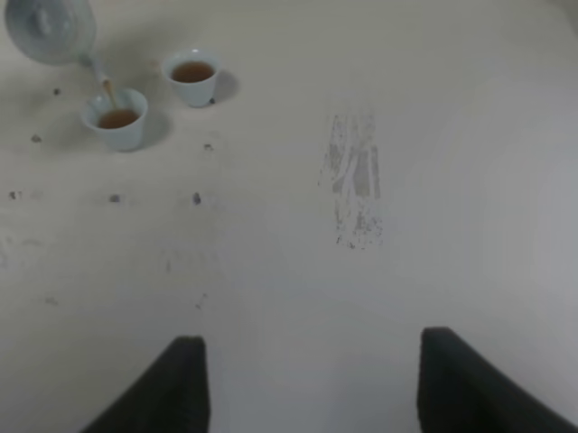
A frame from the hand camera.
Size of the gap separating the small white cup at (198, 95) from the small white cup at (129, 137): 3.4cm
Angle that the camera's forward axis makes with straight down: 39°
